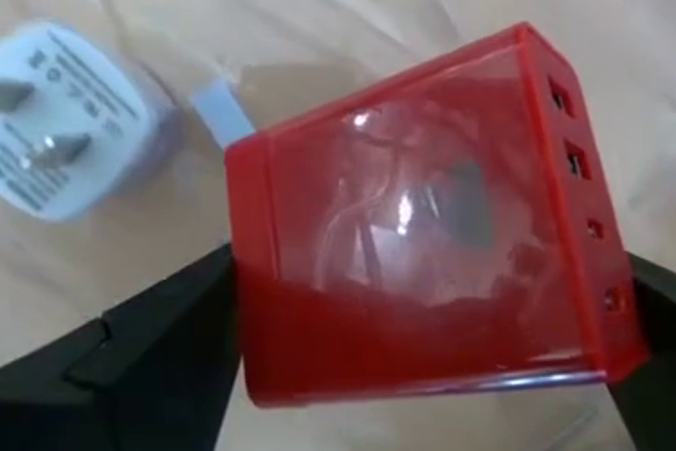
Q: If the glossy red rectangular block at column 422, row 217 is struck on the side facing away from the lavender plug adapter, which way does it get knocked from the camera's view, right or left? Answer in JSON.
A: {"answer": "left"}
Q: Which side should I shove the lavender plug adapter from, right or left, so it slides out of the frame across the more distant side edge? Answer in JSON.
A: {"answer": "left"}
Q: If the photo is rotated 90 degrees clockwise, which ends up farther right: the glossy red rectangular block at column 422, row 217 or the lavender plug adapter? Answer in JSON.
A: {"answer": "the lavender plug adapter"}
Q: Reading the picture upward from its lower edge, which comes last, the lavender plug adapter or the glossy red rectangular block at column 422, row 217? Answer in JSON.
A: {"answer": "the lavender plug adapter"}
